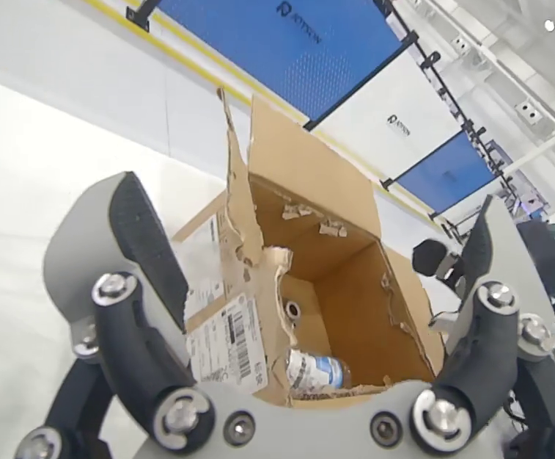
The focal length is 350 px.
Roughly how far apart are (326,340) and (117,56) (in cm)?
166.8

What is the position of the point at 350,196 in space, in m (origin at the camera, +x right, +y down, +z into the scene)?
(0.122, -0.054, 0.570)

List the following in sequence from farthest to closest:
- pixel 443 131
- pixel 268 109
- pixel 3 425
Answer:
pixel 443 131, pixel 268 109, pixel 3 425

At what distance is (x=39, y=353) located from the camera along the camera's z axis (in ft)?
1.070

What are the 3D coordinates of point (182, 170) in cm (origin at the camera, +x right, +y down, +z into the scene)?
(-15.5, -9.7, 58.3)

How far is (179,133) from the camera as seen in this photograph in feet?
5.553

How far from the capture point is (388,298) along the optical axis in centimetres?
56.2

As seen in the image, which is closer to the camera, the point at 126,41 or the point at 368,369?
the point at 368,369

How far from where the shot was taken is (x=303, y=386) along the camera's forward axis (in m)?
0.465

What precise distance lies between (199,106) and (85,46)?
1.998ft

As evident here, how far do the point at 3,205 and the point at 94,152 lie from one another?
0.137 m

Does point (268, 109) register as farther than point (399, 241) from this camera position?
No

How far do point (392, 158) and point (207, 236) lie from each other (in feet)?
11.366

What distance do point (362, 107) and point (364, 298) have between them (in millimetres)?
2599

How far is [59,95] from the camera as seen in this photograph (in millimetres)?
1286

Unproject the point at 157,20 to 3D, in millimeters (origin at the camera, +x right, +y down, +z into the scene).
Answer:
(-715, -1224, 1965)

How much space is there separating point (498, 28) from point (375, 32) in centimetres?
860.8

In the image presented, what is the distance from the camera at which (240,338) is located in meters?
0.327

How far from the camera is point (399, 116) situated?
9.938 ft

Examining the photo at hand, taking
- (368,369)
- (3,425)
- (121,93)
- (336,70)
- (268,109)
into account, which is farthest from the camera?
(336,70)

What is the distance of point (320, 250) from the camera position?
58.9 cm

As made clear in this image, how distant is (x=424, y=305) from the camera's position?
0.610 metres

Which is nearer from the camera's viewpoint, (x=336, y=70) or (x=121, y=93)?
(x=121, y=93)
